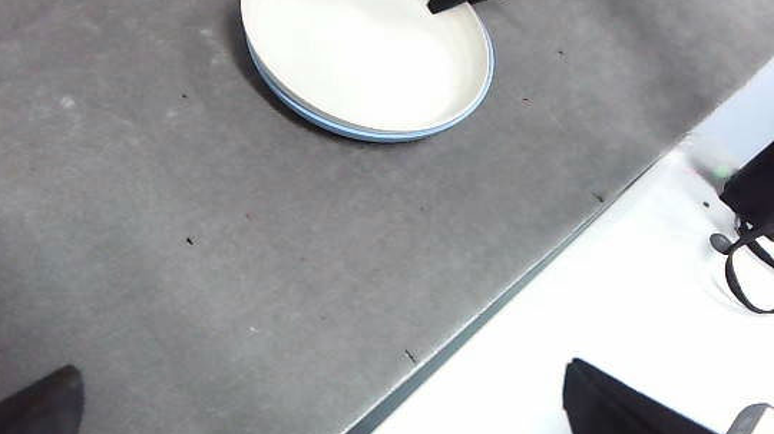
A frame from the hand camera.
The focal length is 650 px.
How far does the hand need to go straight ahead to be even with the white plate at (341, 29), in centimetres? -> 44.7
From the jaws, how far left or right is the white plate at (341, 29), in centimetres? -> 1.1 right
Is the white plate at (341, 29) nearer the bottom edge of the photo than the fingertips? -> no
